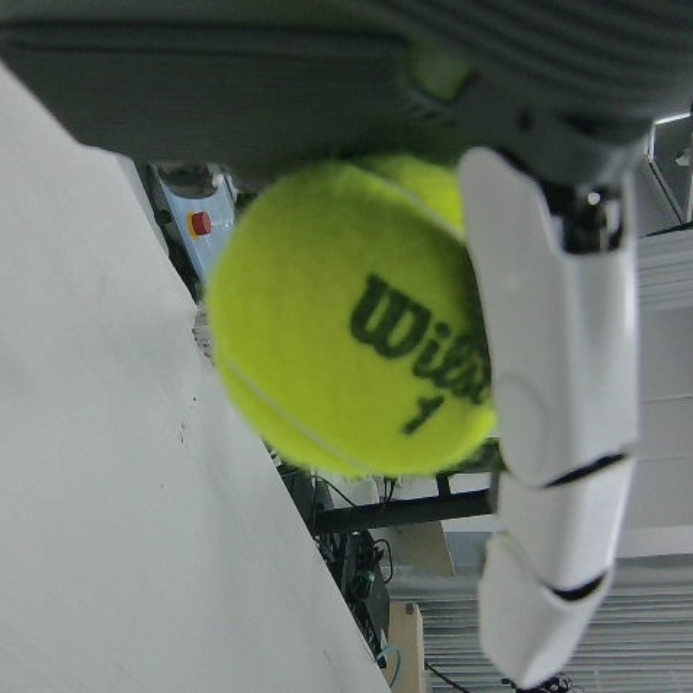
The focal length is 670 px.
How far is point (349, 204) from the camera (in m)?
0.092
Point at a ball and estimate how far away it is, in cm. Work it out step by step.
Pixel: (343, 308)
Edges: (324, 163), (367, 475)
Size in pixels = sqrt((367 - 324)**2 + (475 - 163)**2) = 315 px
Physical size ~ 4.7 cm
Depth = focal length * physical size / size in pixels = 670 * 4.7 / 315 = 10.0 cm
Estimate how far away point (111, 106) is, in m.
0.083
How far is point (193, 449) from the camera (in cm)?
58.5
